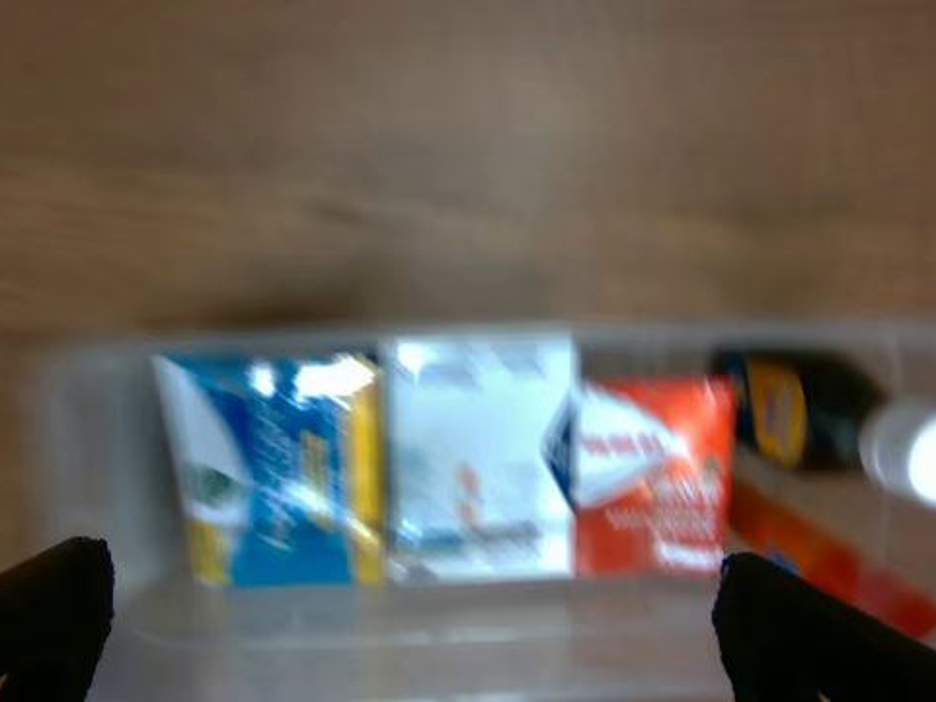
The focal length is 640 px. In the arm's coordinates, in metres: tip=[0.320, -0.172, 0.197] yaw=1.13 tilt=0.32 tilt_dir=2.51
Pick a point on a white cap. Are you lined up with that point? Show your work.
White cap: pixel (927, 439)
Where the gripper would land: (384, 381)
Offset right in the picture ≈ 0.166 m
Offset up in the picture ≈ -0.006 m
Picture right, in the arm's axes = (cos(yaw), sin(yaw)) = (cos(1.13), sin(1.13)) = (0.427, 0.904)
Picture up, in the arm's axes = (-sin(yaw), cos(yaw)) = (-0.904, 0.427)
Move = offset right * picture right + offset up * picture up = 0.166 * (0.427, 0.904) + (-0.006) * (-0.904, 0.427) = (0.076, 0.148) m
New position = tip + move = (0.320, -0.172) + (0.076, 0.148) = (0.396, -0.024) m
Length of the move = sqrt(0.076^2 + 0.148^2) = 0.166 m
Lined up (within 0.02 m)? 0.166 >= 0.02, so no
